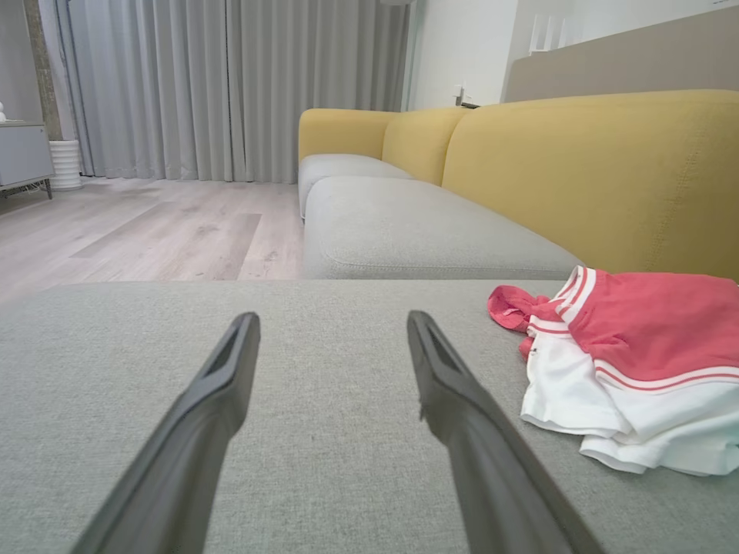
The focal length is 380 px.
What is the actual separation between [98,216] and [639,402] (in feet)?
8.519

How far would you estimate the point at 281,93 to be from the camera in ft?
11.243

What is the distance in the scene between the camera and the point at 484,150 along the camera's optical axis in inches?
55.00

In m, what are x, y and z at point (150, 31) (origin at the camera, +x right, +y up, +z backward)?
(-1.855, 2.103, -3.046)

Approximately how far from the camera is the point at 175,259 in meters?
1.539

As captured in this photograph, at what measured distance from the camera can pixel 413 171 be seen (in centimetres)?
211.1

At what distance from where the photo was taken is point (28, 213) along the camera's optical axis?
2.015 m

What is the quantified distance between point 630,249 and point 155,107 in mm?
3763

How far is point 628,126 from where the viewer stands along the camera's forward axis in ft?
2.698

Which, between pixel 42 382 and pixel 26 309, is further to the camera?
pixel 26 309

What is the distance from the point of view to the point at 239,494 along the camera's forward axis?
0.194m

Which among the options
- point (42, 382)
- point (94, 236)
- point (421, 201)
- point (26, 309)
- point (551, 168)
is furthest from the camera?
point (94, 236)

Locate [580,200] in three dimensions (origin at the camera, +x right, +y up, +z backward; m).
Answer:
(0.486, 0.177, -0.924)

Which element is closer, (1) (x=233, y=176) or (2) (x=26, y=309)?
(2) (x=26, y=309)

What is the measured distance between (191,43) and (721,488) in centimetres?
401.5

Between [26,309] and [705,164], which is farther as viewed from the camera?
[705,164]

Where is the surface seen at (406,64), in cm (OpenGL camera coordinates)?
(33.2, 192.5, -350.7)

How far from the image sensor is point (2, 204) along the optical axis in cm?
218.6

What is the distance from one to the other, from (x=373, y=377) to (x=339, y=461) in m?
0.082

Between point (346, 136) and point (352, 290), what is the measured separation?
2.620 meters

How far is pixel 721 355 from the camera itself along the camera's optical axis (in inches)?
10.85

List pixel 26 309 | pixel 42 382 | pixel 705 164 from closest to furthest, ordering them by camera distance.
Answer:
pixel 42 382, pixel 26 309, pixel 705 164

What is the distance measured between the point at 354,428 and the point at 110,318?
10.84 inches
